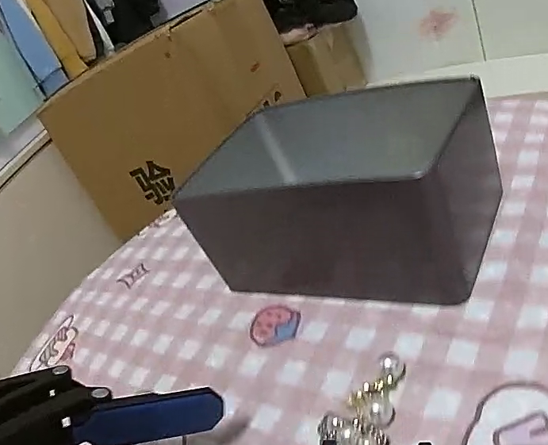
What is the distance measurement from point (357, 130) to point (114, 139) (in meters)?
0.83

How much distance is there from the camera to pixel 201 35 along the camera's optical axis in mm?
824

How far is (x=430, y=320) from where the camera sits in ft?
0.65

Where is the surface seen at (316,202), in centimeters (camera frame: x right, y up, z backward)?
(1.7, 0.8, -19.9)

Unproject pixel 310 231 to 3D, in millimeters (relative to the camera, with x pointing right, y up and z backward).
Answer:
(16, -4, -212)

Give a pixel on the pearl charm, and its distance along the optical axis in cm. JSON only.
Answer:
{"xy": [366, 430], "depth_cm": 16.7}

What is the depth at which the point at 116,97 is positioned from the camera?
885mm

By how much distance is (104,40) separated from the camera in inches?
47.63

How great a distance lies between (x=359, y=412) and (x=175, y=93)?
29.97 inches

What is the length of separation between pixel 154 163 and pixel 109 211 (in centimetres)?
22.4

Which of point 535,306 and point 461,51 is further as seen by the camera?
point 461,51

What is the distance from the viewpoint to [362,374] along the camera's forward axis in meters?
0.19

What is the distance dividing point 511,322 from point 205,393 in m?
0.12

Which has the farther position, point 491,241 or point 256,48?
point 256,48

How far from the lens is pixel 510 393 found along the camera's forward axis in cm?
15.1

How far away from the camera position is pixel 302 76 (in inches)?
45.55

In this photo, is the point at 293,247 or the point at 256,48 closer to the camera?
the point at 293,247

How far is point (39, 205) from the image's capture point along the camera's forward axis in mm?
1005
